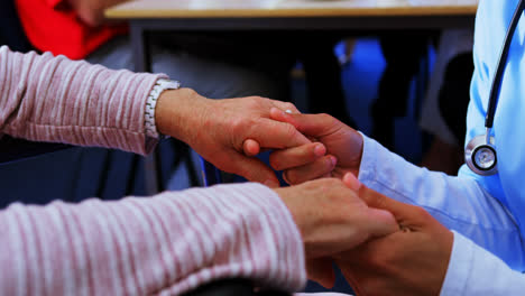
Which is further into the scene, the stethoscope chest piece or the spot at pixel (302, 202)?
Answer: stethoscope chest piece
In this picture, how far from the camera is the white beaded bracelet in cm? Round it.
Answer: 83
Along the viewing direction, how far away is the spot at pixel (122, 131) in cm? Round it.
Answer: 83
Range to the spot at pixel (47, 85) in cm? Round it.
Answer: 83
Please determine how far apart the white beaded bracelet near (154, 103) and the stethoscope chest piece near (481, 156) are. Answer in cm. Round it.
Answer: 36
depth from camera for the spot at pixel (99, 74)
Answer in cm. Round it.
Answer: 85
